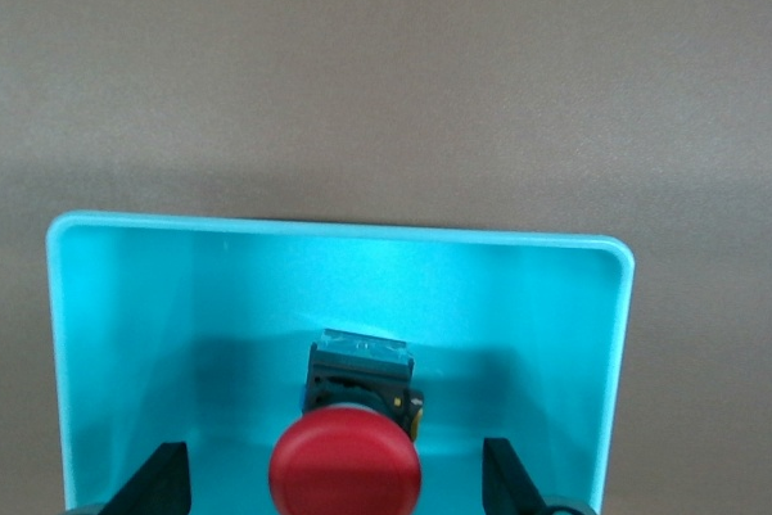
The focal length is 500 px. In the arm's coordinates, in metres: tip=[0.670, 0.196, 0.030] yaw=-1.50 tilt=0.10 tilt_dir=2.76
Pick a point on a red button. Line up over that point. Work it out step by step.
Red button: pixel (344, 479)
Spot straight below the gripper: (338, 451)
Error right in the picture ≈ 0.005 m
Error up in the picture ≈ 0.015 m (as if seen from straight overhead; perspective puts the point's pixel below the landing spot)
Picture right, in the arm's axes = (cos(yaw), sin(yaw)) = (cos(-1.50), sin(-1.50)) = (0.071, -0.997)
Picture up, in the arm's axes = (-sin(yaw), cos(yaw)) = (0.997, 0.071)
Move = error right × picture right + error up × picture up = 0.005 × (0.071, -0.997) + 0.015 × (0.997, 0.071) = (0.015, -0.004) m
Goal = tip + move = (0.670, 0.196) + (0.015, -0.004) = (0.685, 0.192) m
Distance to move = √(0.015² + (-0.004)²) = 0.016 m
Lined up to begin with (within 0.02 m)? 0.016 < 0.02, so yes
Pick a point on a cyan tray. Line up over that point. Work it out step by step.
Cyan tray: pixel (122, 335)
Spot straight below the gripper: (338, 451)
Error right in the picture ≈ -0.064 m
Error up in the picture ≈ 0.043 m
Picture right, in the arm's axes = (cos(yaw), sin(yaw)) = (cos(-1.50), sin(-1.50)) = (0.071, -0.997)
Picture up, in the arm's axes = (-sin(yaw), cos(yaw)) = (0.997, 0.071)
Move = error right × picture right + error up × picture up = -0.064 × (0.071, -0.997) + 0.043 × (0.997, 0.071) = (0.038, 0.067) m
Goal = tip + move = (0.670, 0.196) + (0.038, 0.067) = (0.708, 0.263) m
Distance to move = √(0.038² + 0.067²) = 0.077 m
Lined up to begin with (within 0.02 m)? 0.077 ≥ 0.02, so no
